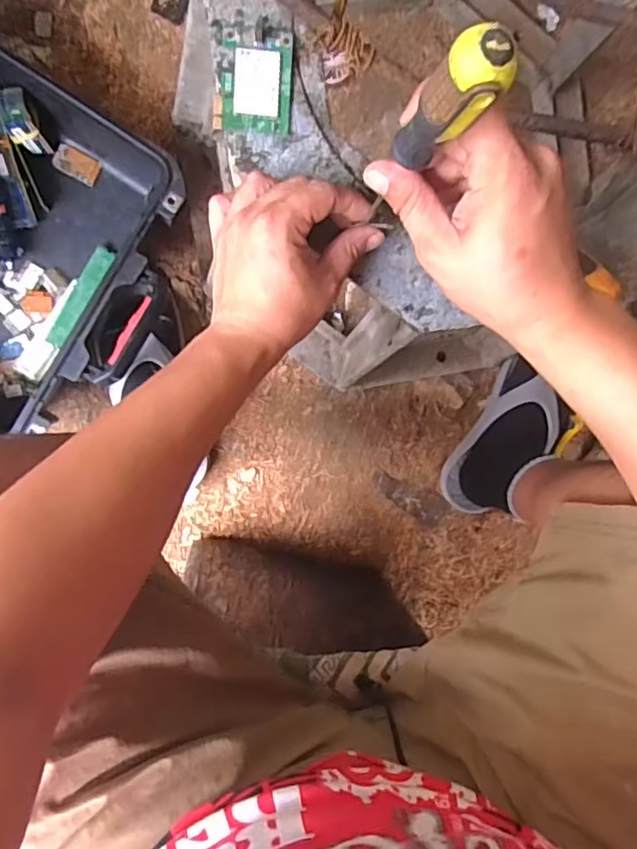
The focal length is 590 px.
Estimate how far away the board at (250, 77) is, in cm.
38.7
